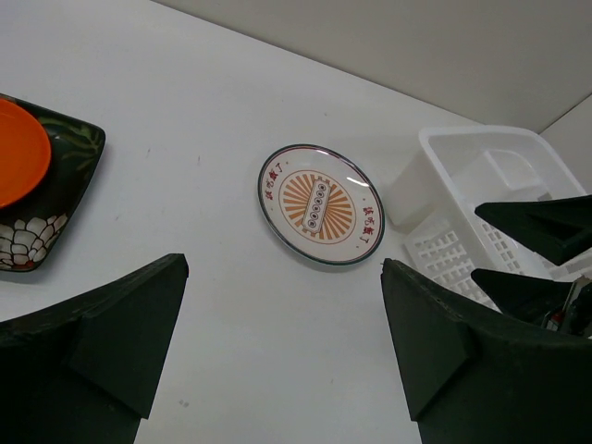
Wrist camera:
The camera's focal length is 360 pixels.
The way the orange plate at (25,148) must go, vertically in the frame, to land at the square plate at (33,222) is down.
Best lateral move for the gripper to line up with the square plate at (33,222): left.
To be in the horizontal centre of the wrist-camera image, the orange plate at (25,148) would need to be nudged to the right.
